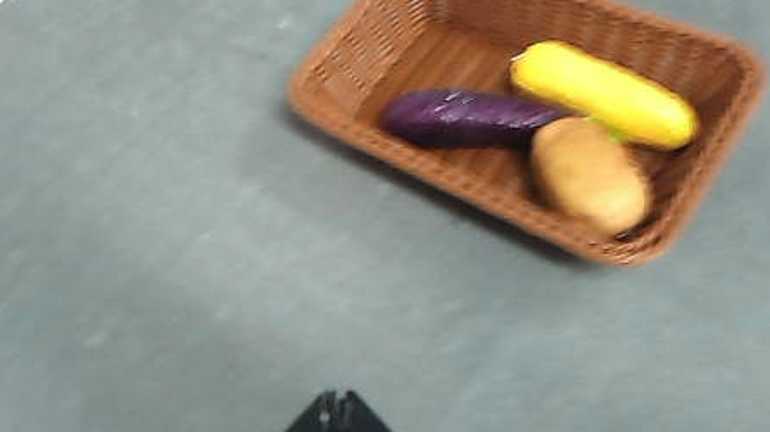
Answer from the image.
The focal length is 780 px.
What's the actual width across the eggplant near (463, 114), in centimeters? 4.0
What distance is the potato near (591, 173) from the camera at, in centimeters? 51.2
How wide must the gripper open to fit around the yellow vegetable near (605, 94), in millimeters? 45
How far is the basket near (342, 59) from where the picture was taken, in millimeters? 612
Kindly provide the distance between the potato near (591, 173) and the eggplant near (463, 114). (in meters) 0.100
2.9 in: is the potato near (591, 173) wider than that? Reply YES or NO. YES
